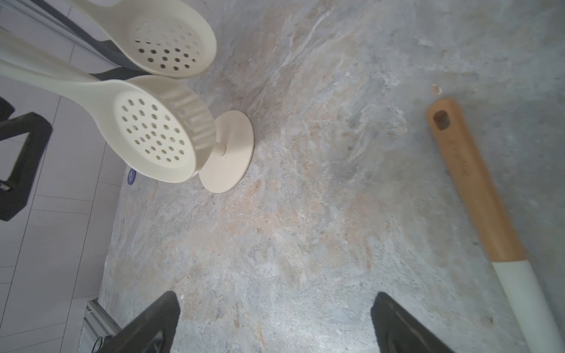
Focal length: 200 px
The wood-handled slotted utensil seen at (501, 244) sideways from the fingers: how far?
Right: 15.9 cm
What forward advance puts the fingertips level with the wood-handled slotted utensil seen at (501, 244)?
4.6 cm
